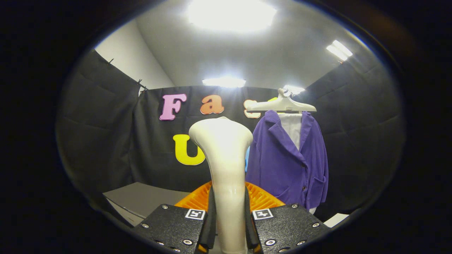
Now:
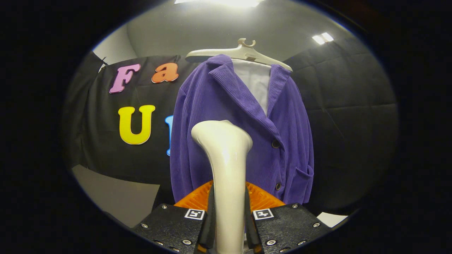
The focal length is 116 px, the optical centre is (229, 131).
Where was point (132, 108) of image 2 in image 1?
[187, 136]
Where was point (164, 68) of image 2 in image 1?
[210, 100]
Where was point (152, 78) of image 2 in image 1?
[200, 109]
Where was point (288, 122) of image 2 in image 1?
[311, 152]
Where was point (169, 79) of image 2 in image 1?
[217, 111]
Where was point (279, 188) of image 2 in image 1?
[305, 189]
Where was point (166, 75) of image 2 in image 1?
[213, 107]
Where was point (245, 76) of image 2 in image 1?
[287, 127]
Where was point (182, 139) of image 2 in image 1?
[256, 167]
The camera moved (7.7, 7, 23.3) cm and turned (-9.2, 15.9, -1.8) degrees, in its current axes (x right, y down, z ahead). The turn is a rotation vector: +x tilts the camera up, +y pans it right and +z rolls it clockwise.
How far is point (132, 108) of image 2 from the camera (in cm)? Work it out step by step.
Match in image 1: (187, 136)
Lens distortion: too large to triangulate
Depth ≈ 61.2 cm
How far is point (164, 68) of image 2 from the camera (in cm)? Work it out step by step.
Match in image 1: (210, 100)
Lens distortion: too large to triangulate
Depth ≈ 72.7 cm
